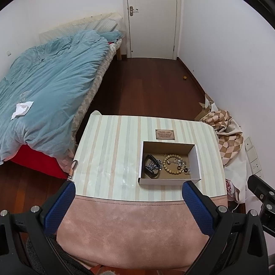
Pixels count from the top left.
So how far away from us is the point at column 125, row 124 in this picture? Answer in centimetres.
53.5 centimeters.
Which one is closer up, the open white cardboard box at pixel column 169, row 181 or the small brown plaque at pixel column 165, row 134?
The open white cardboard box.
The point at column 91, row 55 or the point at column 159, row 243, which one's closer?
The point at column 159, row 243.
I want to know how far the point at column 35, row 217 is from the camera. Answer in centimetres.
4.9 centimeters.
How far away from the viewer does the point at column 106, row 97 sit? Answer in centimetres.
135.8 centimeters.
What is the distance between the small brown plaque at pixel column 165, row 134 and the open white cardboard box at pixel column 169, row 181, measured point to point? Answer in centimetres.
21.1 centimeters.
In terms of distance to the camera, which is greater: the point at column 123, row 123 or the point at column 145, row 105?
The point at column 145, row 105.
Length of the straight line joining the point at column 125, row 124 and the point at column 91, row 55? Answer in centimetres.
65.9 centimeters.
